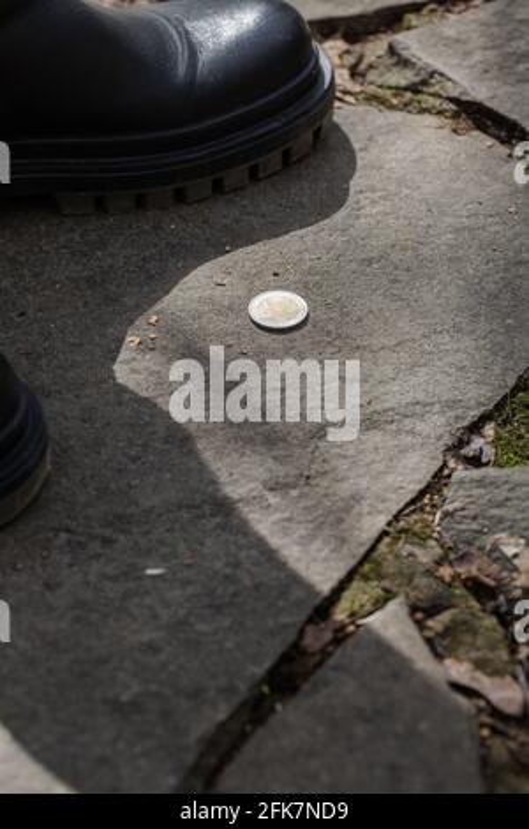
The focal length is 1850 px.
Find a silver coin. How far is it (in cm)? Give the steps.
Position in the image: (277, 311)
Opposite edges: (249, 309), (307, 311)
Size in pixels = sqrt((307 - 249)^2 + (311 - 309)^2) = 58 px
Real size: about 2.5 cm
Distance = focal length * real size / size in pixels = 1850 * 2.5 / 58 = 79.7 cm
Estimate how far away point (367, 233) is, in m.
0.855
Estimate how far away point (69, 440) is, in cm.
75.1
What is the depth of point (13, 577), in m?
0.699
